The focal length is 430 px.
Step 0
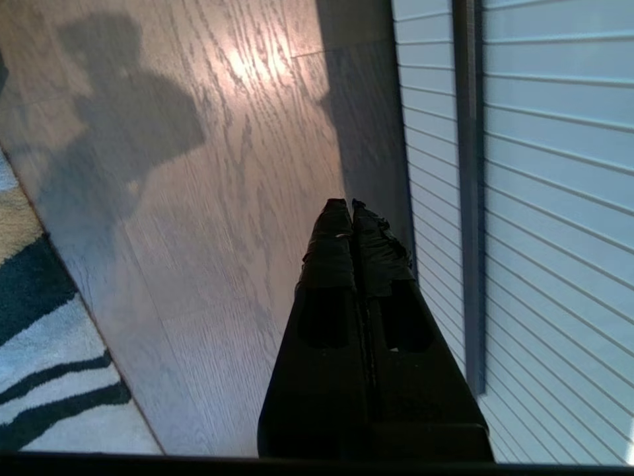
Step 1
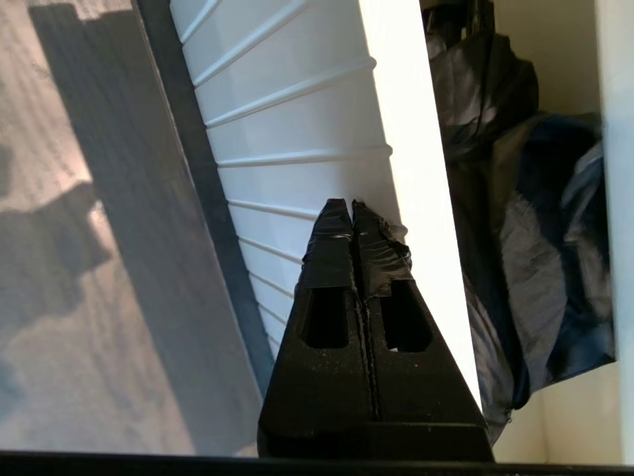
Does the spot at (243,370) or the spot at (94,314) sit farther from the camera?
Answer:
The spot at (243,370).
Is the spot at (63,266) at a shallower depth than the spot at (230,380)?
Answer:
Yes.
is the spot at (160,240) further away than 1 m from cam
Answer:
No.
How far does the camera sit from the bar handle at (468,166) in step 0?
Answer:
~0.336 m.
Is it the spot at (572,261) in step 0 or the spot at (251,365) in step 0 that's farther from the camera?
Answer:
The spot at (251,365) in step 0.
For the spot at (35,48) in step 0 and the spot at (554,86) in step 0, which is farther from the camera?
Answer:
The spot at (35,48) in step 0.
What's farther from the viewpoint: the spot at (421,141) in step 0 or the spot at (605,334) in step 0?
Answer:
The spot at (421,141) in step 0.
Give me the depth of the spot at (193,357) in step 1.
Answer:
~0.507 m.
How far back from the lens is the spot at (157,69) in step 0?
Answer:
~0.484 m.
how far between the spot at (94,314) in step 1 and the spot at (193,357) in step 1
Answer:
~0.124 m.
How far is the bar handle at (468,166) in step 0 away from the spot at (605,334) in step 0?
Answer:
~0.150 m.
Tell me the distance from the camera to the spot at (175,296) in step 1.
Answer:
~0.486 m.
